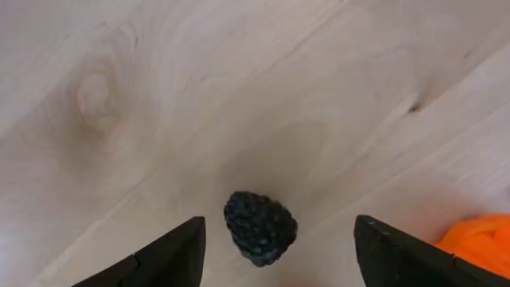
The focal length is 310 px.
sideways and vertical correction to aim the gripper at the orange toy fruit at column 499, row 241?
1. 3.1 in left / 0.1 in down 2. 3.1 in right / 0.1 in down
2
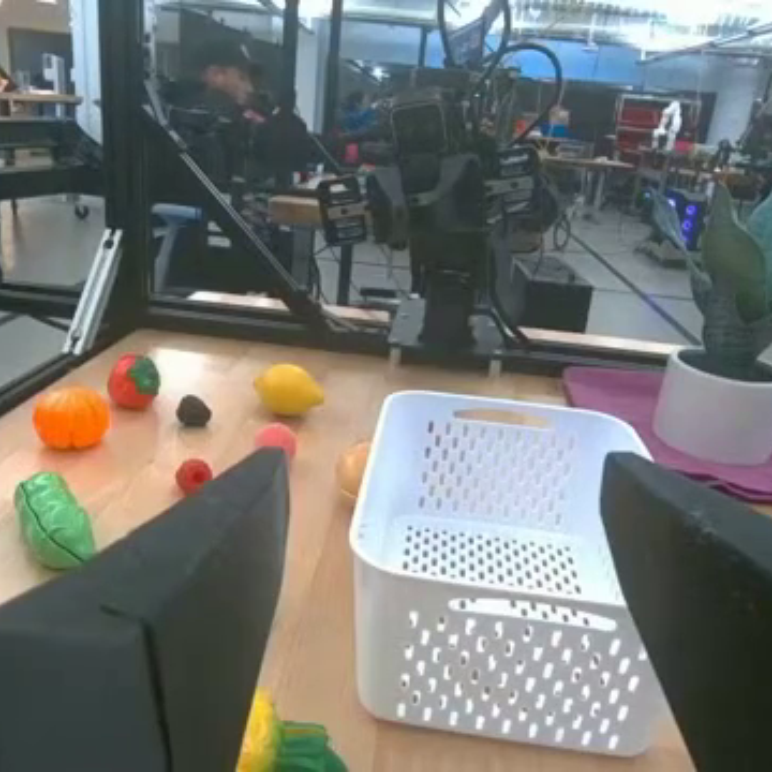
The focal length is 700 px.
sideways and vertical correction to aim the gripper at the basket at column 500, row 655?
1. 1.6 in left / 5.6 in down 2. 1.6 in right / 5.6 in down 3. 1.6 in right / 5.6 in up 4. 1.6 in left / 5.6 in up
2
